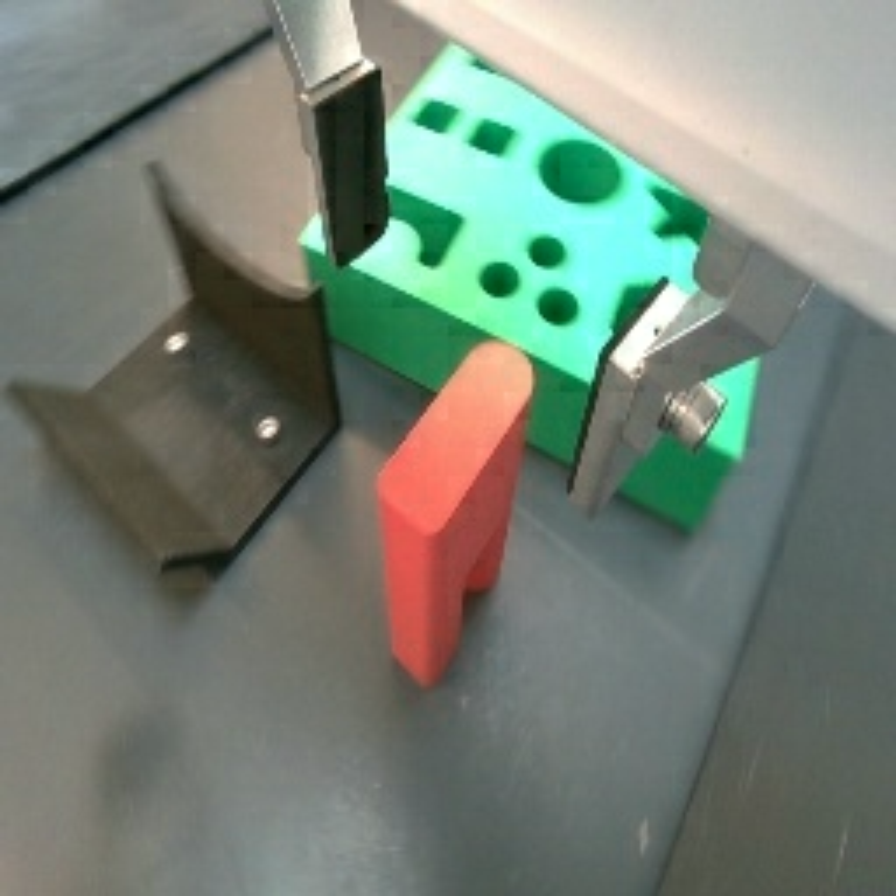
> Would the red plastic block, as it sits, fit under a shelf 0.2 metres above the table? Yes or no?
Yes
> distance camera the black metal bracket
0.285 metres
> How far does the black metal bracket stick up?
0.062 metres
